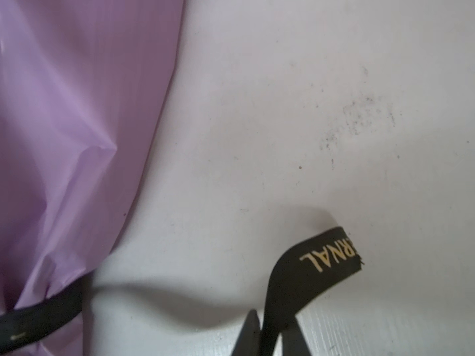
Prompt: Figure out the distance from the fingertips to the lilac paper near (58,71). (Unit: cm)
Response: 15.4 cm.

